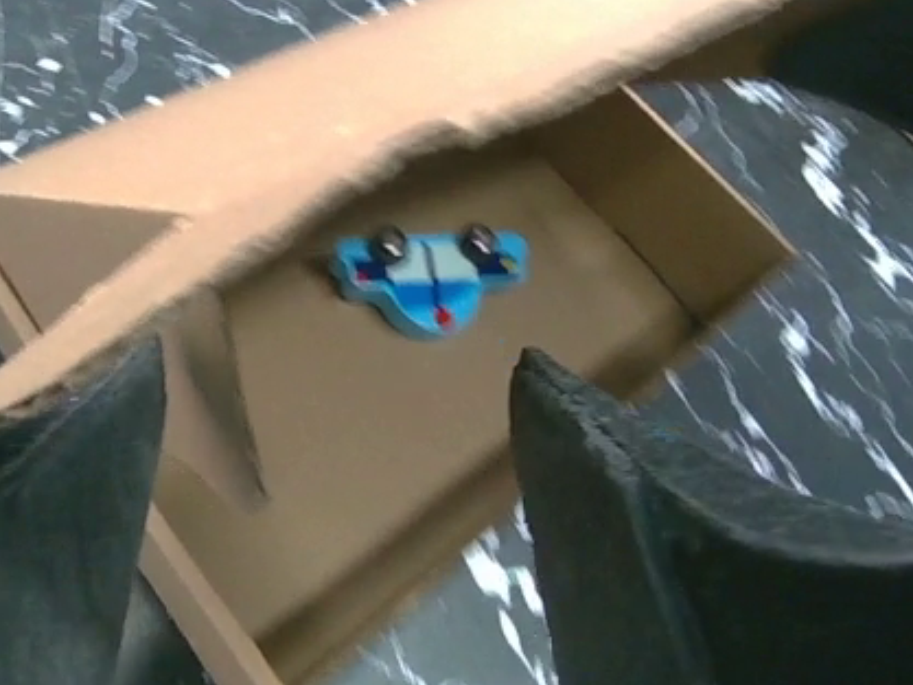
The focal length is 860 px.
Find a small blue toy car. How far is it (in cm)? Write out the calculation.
Position in the image: (425, 279)
Opposite edges: (428, 234), (431, 337)
Apparent span = √((431 - 428)² + (337 - 234)²) = 103 px
True span ≈ 4.3 cm
Depth = focal length × true span / apparent span = 860 × 4.3 / 103 = 35.9 cm
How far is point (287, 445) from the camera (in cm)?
31.2
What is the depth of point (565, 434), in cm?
11.1
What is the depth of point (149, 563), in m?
0.248
